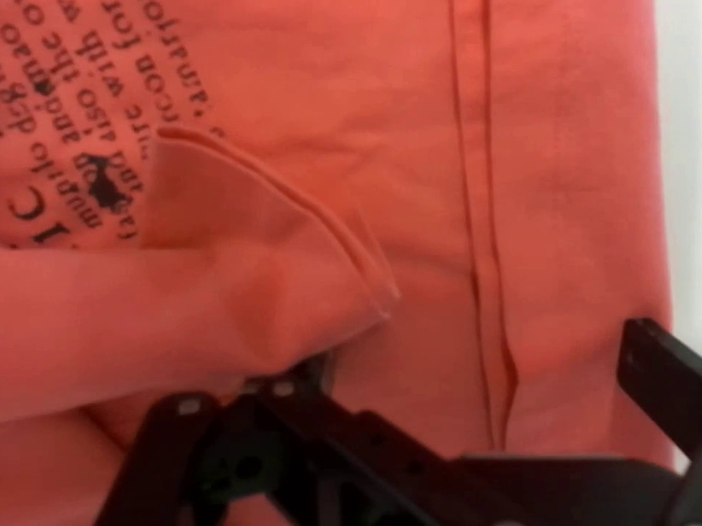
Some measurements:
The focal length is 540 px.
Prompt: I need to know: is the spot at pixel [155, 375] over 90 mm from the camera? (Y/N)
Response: Y

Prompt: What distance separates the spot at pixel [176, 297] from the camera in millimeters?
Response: 133 mm

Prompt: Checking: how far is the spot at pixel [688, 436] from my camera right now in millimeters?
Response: 124 mm

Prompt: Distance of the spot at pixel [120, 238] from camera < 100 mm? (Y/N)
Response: N

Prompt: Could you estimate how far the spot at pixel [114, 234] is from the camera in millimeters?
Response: 148 mm

